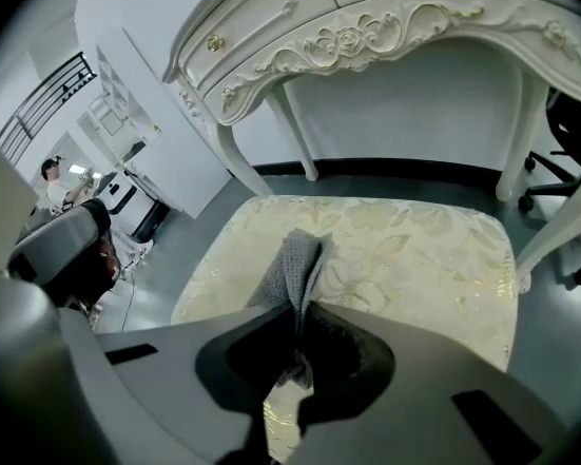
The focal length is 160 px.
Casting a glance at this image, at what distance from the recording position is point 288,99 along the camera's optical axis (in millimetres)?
613

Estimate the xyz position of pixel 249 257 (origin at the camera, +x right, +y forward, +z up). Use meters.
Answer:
(-0.044, 0.167, -0.027)

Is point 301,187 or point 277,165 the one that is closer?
point 301,187

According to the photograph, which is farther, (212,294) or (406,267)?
(212,294)

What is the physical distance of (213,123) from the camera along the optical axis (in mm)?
393

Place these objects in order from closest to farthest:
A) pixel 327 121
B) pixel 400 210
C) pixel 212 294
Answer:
1. pixel 400 210
2. pixel 212 294
3. pixel 327 121

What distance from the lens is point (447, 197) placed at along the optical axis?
0.470 metres

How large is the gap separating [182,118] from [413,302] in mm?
1774

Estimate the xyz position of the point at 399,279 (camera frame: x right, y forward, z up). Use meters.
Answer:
(0.071, 0.091, -0.033)

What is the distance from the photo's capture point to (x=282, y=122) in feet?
2.108

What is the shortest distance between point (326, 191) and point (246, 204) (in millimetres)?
663

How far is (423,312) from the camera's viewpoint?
0.073 metres

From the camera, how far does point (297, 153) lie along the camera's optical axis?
765 millimetres

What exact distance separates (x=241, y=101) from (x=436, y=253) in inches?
15.62

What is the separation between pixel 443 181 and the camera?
19.90 inches

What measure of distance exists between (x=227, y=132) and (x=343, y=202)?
0.473 m

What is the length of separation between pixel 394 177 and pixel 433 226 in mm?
726

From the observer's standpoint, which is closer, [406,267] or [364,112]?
[406,267]

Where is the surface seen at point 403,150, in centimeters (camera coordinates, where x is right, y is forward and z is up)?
(47.4, 53.0, 34.6)

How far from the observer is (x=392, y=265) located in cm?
9.8

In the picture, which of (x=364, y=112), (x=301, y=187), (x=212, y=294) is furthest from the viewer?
(x=301, y=187)

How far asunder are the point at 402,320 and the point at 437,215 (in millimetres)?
86

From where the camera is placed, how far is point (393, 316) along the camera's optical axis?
0.265 ft
